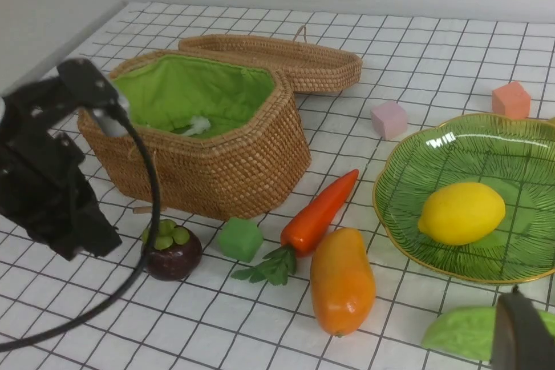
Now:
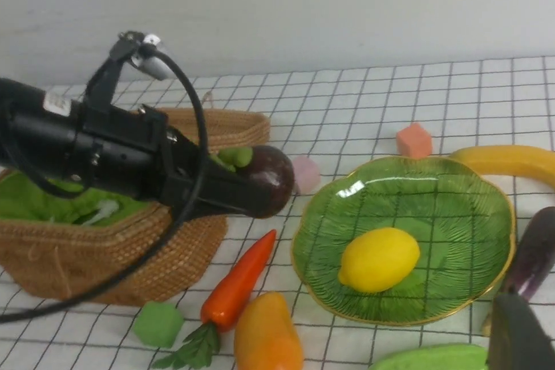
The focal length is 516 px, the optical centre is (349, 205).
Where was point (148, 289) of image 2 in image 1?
[233, 206]
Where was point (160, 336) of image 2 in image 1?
[242, 249]
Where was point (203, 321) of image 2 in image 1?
[282, 244]
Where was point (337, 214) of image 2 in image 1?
[421, 164]
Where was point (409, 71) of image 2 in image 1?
[511, 28]
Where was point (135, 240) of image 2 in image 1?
[228, 157]
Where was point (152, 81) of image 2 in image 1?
[247, 9]
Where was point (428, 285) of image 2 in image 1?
[508, 248]
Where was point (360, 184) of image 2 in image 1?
[449, 137]
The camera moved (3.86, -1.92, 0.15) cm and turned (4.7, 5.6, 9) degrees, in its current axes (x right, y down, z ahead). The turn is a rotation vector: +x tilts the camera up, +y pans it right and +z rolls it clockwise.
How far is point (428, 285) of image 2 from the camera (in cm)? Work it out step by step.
Match in image 1: (508, 248)
Lens distortion: small
Corrected for the turn = (508, 248) rotated by (-4.7, -5.6, -9) degrees = (463, 268)
Disparity in x = 463 − 428 = 35 px
Pixels from centre = 463 − 349 = 114 px
Depth = (focal length × move right − pixels from centre × move ahead) ÷ disparity = (516 × 3.86 − 114 × 0.15) ÷ 35 = (1991.76 − 17.1) ÷ 35 = 1974.66 ÷ 35 = 56.4 cm
